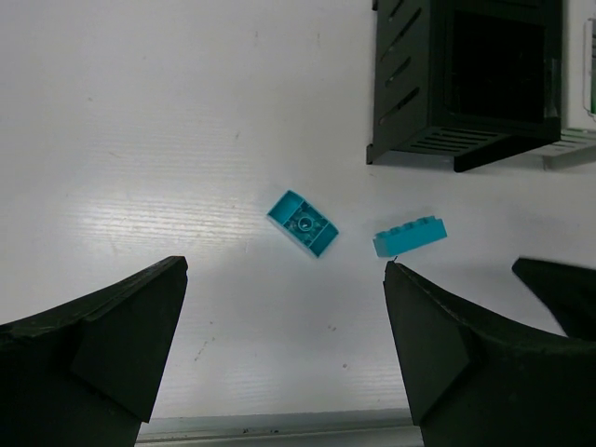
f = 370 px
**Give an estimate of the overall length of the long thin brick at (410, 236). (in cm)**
It's about 7 centimetres long.

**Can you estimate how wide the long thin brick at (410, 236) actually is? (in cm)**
It measures about 3 centimetres.

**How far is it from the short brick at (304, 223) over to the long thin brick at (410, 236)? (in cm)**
That's roughly 10 centimetres.

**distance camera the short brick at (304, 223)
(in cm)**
Close to 33 centimetres.

